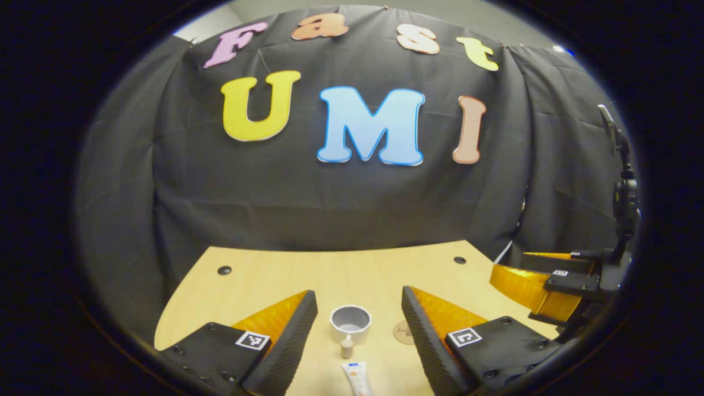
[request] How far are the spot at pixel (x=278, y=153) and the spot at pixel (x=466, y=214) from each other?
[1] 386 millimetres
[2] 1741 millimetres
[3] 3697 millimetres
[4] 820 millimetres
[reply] 4
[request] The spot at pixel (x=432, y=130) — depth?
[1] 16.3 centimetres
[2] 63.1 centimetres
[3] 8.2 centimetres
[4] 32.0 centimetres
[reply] 2
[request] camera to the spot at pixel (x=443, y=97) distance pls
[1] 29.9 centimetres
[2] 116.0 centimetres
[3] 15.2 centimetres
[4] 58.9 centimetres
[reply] 4
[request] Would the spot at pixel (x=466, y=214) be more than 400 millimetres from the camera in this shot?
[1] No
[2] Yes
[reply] 2
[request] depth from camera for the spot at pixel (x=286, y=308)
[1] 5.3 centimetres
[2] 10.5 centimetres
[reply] 2
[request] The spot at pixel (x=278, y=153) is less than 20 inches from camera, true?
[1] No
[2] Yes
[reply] 1
